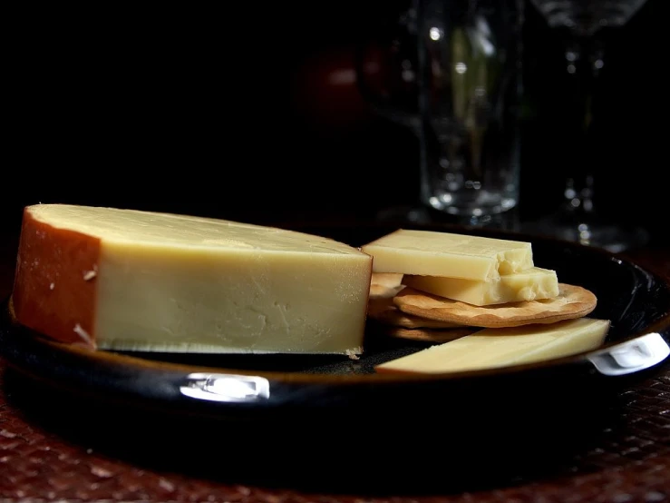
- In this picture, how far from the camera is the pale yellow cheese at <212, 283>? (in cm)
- 38.1 centimetres
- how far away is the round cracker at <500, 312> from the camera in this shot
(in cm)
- 39.6 centimetres
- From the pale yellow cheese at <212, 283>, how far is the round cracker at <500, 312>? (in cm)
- 8.1 centimetres
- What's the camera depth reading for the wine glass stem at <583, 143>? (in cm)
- 67.6 centimetres
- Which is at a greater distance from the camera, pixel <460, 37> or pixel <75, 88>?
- Pixel <75, 88>
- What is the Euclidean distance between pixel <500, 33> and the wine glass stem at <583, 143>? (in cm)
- 7.3 centimetres
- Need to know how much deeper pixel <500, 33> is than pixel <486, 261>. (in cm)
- 24.2 centimetres
